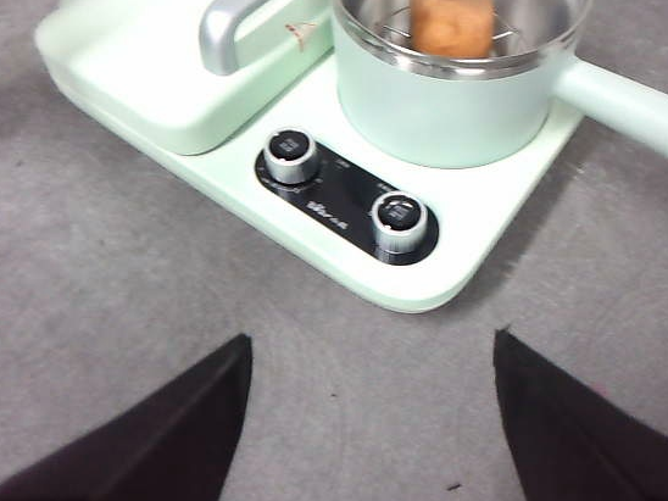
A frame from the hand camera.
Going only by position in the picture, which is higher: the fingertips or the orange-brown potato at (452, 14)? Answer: the orange-brown potato at (452, 14)
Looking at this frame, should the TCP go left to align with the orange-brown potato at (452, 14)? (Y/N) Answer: N
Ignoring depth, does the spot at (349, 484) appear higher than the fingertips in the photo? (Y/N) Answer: N
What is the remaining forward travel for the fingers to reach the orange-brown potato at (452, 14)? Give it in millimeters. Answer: 248
